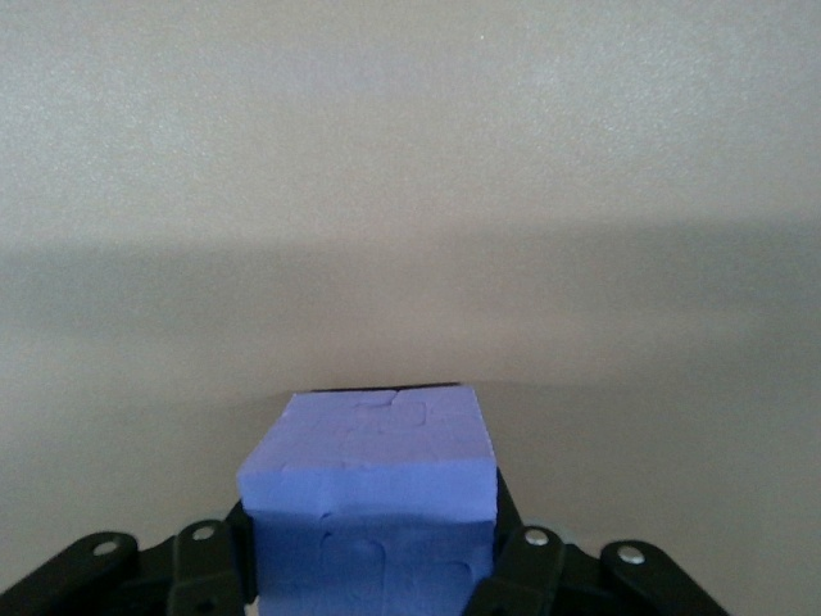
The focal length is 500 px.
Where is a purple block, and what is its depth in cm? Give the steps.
Position in the image: (368, 487)
Opposite edges: (243, 501), (495, 501)
Apparent span = 495 - 243 = 252 px
Actual span ≈ 5.9 cm
Depth = focal length * actual span / apparent span = 500 * 5.9 / 252 = 11.7 cm
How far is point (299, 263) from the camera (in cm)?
16.6
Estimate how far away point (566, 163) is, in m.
0.160
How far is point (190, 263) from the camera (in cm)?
16.6
